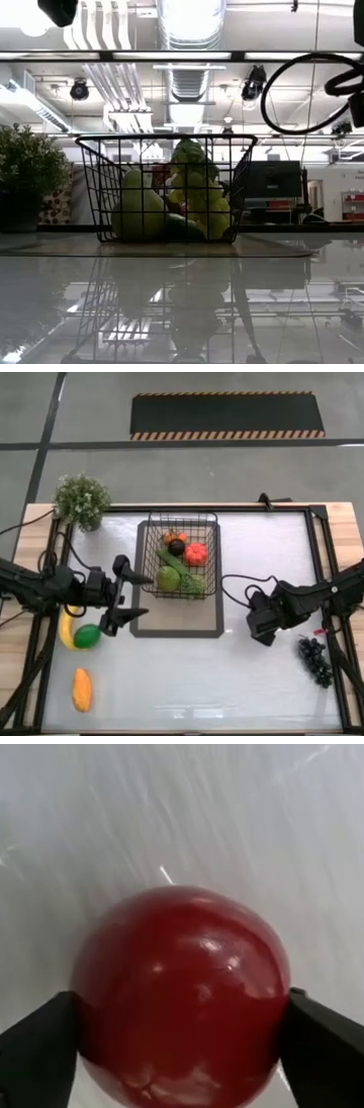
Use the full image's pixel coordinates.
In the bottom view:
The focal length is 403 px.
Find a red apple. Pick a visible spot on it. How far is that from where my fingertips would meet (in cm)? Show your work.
Where the fingertips would meet: at (188, 1012), depth ≈ 10.9 cm
Red apple: at (180, 1002), depth ≈ 8.9 cm
Ahead = object depth - fingertip depth = 8.9 - 10.9 = -2.0 cm
Right of the fingertips ≈ -0.4 cm
Down from the fingertips ≈ -0.6 cm
Distance = sqrt(ahead^2 + right^2 + down^2) = sqrt((-2.0)^2 + (-0.4)^2 + (-0.6)^2) = 2.1 cm
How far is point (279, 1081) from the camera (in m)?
0.157
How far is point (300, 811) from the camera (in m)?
0.144
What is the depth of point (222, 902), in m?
0.100
